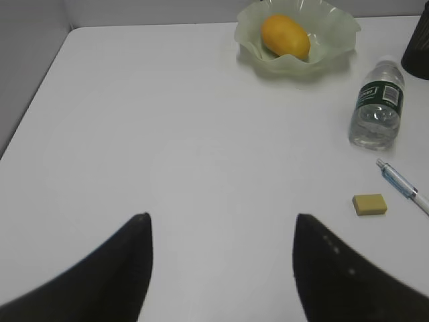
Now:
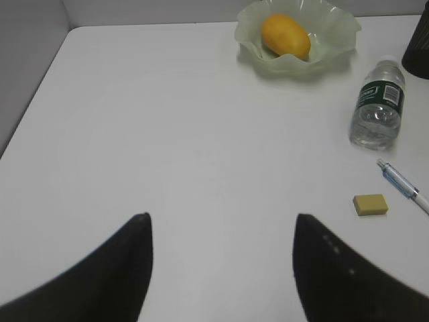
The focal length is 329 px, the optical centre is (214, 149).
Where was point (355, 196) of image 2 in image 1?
[354, 196]
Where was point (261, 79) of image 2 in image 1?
[260, 79]
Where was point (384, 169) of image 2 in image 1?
[383, 169]
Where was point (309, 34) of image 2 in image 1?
[309, 35]
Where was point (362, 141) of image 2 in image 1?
[362, 142]
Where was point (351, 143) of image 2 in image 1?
[350, 143]
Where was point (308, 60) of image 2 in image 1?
[307, 60]
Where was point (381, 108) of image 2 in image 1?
[380, 108]
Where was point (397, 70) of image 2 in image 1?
[397, 71]
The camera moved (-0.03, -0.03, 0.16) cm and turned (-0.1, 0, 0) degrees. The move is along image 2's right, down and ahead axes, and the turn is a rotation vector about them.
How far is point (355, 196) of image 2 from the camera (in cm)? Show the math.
Match in image 1: (354, 196)
Lens distortion: small
With the camera's turn undone = (354, 196) rotated by (0.1, 0, 0) degrees = (354, 195)
Disparity in x = 354 - 355 = -1 px, too small to triangulate
Depth: about 39.1 cm
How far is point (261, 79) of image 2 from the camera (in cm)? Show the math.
Match in image 1: (260, 79)
Lens distortion: small
With the camera's turn undone = (260, 79) rotated by (0.1, 0, 0) degrees = (260, 78)
Disparity in x = 260 - 261 = -1 px, too small to triangulate
Depth: about 55.6 cm
